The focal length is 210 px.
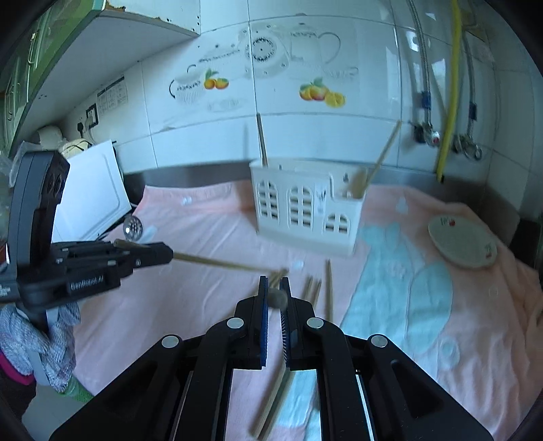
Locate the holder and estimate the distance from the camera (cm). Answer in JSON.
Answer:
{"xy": [305, 210], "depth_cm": 33.1}

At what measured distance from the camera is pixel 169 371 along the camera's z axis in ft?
0.169

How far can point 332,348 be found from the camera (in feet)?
0.206

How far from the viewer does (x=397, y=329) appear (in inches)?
8.42

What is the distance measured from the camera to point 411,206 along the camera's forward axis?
0.412 m

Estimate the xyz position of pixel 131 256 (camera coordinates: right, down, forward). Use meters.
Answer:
(-0.114, 0.021, 0.143)

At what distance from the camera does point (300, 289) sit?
0.294 m

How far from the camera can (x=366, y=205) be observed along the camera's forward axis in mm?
441

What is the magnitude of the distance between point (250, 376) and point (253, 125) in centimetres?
47.6

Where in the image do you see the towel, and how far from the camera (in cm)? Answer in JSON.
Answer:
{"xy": [407, 305], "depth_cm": 24.1}

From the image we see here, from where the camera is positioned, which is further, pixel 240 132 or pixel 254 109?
pixel 240 132

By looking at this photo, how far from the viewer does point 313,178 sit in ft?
0.967

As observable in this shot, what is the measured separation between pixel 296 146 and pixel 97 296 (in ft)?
1.731

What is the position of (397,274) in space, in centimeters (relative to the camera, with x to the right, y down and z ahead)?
(21.1, 7.2, 29.5)

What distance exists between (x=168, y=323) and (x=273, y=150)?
16.28 inches

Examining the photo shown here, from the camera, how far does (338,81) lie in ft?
1.120

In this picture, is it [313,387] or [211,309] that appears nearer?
[313,387]

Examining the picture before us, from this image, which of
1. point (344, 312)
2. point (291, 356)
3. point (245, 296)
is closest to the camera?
point (291, 356)

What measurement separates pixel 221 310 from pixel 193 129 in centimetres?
44.1
